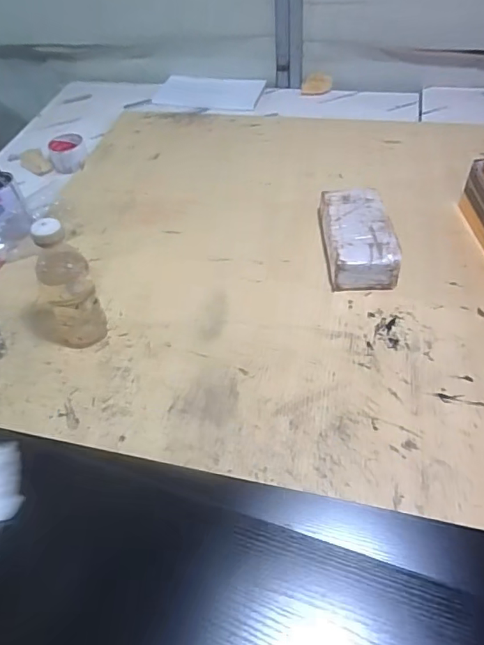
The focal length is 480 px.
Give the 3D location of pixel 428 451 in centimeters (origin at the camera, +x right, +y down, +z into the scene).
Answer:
(23.8, 16.5, 61.0)

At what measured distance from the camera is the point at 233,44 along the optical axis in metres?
1.35

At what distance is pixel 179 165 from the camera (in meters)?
1.12

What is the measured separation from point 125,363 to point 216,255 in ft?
0.90

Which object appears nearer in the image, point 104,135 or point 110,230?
point 110,230

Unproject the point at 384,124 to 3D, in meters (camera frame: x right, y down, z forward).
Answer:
(0.348, -0.482, 1.166)

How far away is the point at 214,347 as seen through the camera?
74.0 cm

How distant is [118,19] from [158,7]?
0.14m

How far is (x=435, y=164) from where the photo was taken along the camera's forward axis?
1.03 meters

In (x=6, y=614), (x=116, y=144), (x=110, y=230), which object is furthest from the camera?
(x=116, y=144)

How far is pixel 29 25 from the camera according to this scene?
144.9 centimetres

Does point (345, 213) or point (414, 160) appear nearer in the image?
point (345, 213)

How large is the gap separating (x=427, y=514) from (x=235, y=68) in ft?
4.25

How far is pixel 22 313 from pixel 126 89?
92.2 cm

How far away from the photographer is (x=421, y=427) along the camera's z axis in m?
0.63

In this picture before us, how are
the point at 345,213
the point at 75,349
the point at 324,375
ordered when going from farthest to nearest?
the point at 345,213 > the point at 75,349 > the point at 324,375

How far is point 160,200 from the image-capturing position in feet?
3.36

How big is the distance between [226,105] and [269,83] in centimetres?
16.0

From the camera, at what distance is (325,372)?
0.70 metres

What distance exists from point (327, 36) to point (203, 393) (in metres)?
1.09

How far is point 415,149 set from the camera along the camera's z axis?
1.08 metres

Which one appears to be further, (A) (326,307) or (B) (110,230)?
(B) (110,230)

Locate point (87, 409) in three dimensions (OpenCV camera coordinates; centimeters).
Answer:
(-22.1, 12.5, 68.4)
